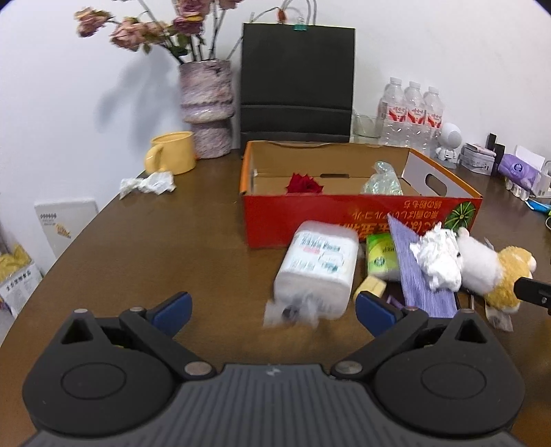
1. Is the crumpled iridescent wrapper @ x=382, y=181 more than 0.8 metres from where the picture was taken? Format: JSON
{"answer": false}
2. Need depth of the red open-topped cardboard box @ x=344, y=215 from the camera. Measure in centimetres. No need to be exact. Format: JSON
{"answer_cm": 28}
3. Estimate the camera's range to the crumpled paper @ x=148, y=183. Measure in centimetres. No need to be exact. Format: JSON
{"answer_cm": 44}
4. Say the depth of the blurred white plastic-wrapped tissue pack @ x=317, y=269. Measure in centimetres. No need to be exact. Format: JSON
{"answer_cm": 21}
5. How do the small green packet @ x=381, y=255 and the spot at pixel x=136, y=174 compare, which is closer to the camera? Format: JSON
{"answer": "small green packet @ x=381, y=255"}
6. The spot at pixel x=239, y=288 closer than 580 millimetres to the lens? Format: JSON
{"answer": true}
